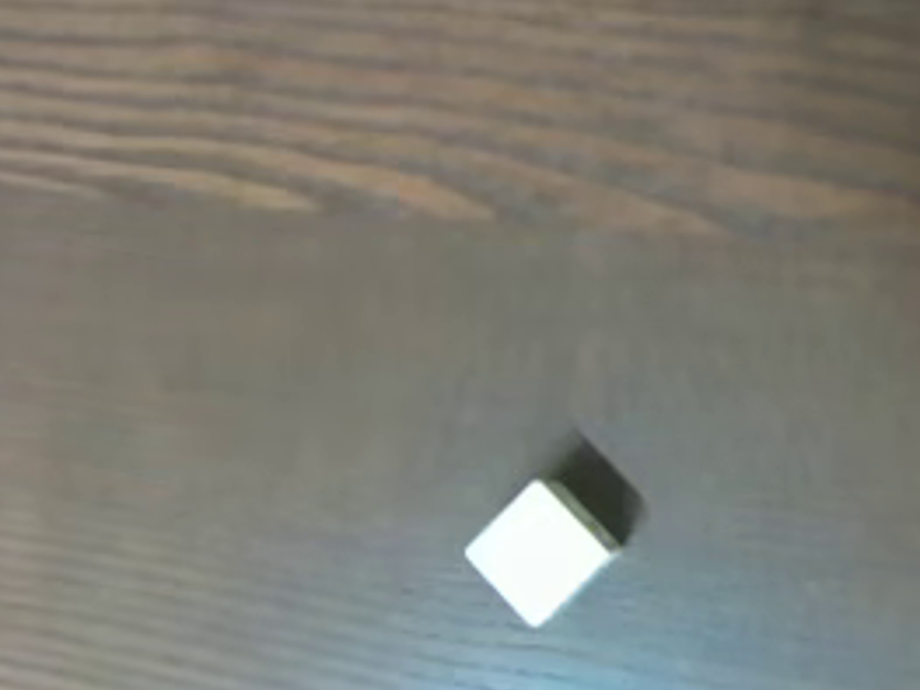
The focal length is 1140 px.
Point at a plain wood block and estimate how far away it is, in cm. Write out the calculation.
Position in the image: (540, 551)
Endpoints: (500, 591), (582, 509)
Apparent size = sqrt((582 - 500)^2 + (591 - 509)^2) = 116 px
True size ≈ 3.3 cm
Distance from the camera = focal length * true size / apparent size = 1140 * 3.3 / 116 = 32.4 cm
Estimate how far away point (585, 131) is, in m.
0.359
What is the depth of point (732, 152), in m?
0.351
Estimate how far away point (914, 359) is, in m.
0.339
